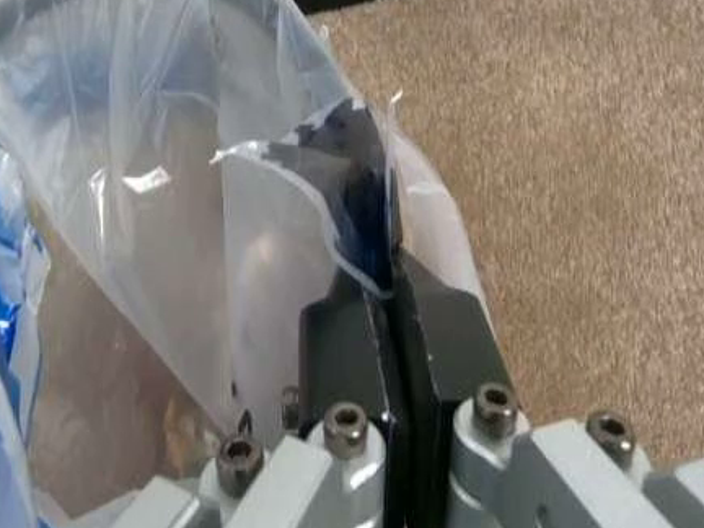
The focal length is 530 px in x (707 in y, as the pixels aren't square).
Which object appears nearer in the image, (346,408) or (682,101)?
(346,408)

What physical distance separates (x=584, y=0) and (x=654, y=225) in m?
0.157

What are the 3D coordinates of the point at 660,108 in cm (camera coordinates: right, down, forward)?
(22.3, -8.4, 39.9)

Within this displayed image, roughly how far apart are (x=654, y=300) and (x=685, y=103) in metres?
0.118

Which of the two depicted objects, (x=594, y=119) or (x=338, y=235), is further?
(x=594, y=119)

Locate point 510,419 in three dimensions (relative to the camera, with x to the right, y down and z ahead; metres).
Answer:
(0.027, 0.020, 0.091)

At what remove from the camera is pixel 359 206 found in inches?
4.99

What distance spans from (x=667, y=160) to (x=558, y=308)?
0.112 m

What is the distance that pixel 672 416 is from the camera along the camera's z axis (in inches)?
13.15

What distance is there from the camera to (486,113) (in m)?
0.435

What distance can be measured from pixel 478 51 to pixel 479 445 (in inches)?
16.01

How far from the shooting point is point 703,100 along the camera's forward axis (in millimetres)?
392

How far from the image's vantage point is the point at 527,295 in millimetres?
380

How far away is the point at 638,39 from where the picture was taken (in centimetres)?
42.0

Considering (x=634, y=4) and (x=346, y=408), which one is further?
(x=634, y=4)

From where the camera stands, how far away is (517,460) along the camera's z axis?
0.085 meters

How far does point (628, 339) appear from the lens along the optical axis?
354 mm

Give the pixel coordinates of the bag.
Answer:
(96, 211)
